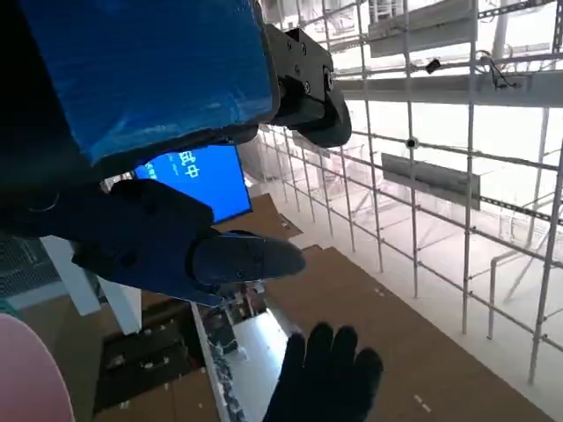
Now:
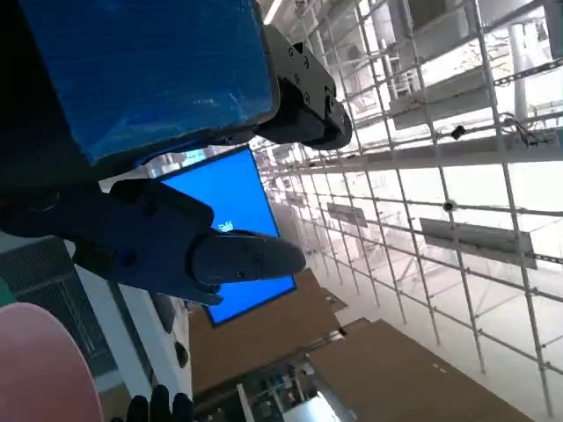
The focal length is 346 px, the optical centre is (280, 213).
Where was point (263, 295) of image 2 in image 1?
[218, 215]
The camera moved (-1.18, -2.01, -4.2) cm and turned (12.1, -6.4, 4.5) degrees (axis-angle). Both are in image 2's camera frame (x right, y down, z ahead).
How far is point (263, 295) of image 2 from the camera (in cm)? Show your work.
Match in image 1: (218, 215)
Lens distortion: small
Corrected for the turn = (218, 215) rotated by (-12.1, 6.4, -4.5) degrees = (260, 292)
Shift in x = 260 - 263 = -3 px, too small to triangulate
Depth ~ 132.5 cm
